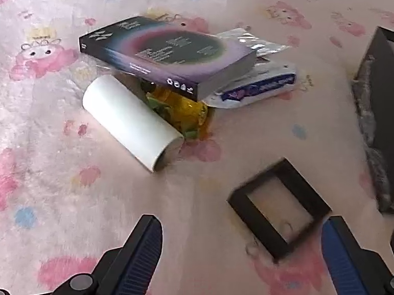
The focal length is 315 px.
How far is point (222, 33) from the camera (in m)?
0.439
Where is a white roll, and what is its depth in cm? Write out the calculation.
Pixel: (132, 123)
Endpoints: (113, 136), (146, 103)
Size in pixels = √((146 − 113)² + (136 − 103)²) = 47 px
True size ≈ 4.2 cm
Distance = focal length × true size / size in pixels = 315 × 4.2 / 47 = 28.1 cm
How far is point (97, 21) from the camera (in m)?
0.372
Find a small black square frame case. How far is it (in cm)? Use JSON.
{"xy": [278, 208], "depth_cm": 27.3}
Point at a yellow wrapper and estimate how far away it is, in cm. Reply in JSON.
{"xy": [180, 112], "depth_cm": 29.6}
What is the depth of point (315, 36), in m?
0.512
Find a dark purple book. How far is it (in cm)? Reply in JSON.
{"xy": [167, 56], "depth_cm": 29.6}
